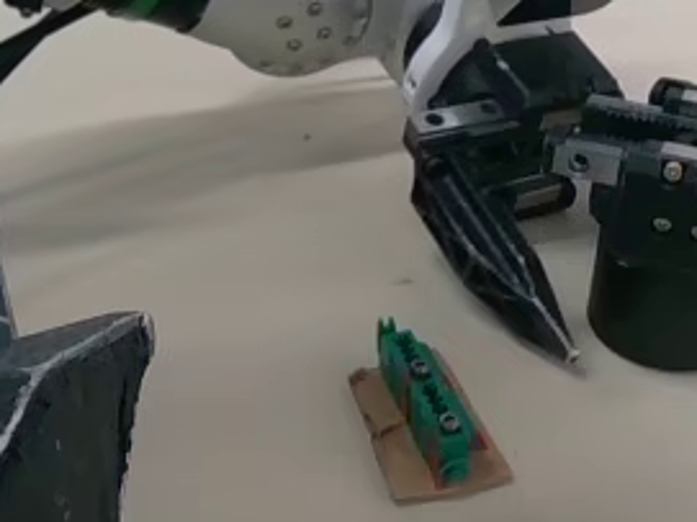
**Of the point at (649, 443) and the point at (363, 320), which is a longer way from the camera?**
The point at (363, 320).

**Of the point at (577, 340) and the point at (379, 461), which is a longer way from the camera?**
The point at (577, 340).

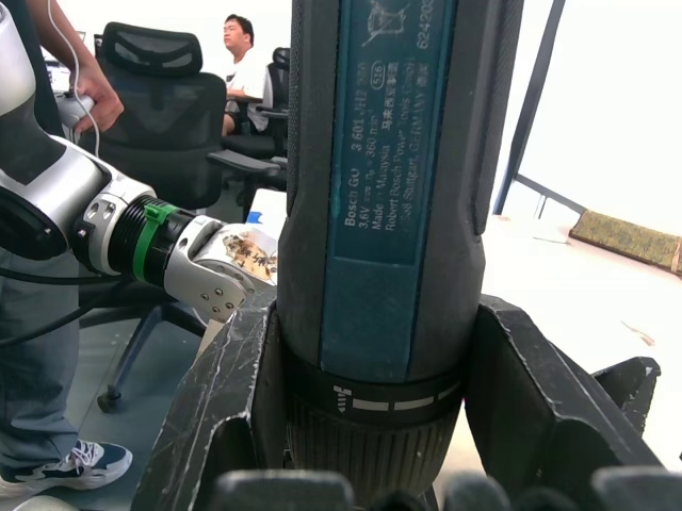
**Of the point at (366, 394) and the point at (95, 231), which is a longer way from the camera?**
The point at (95, 231).

**Of the point at (613, 295) and the point at (233, 296), which is a longer way from the camera?**
The point at (613, 295).

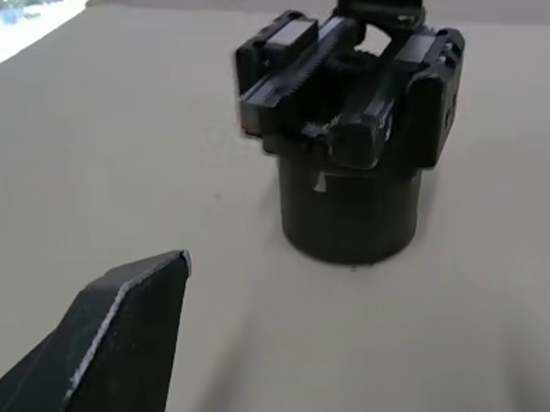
**Of the point at (115, 271) and the point at (442, 64), which is a longer way from the camera?**
The point at (442, 64).

**Of the point at (471, 378) and the point at (255, 213), which is a longer way from the camera?**
The point at (255, 213).

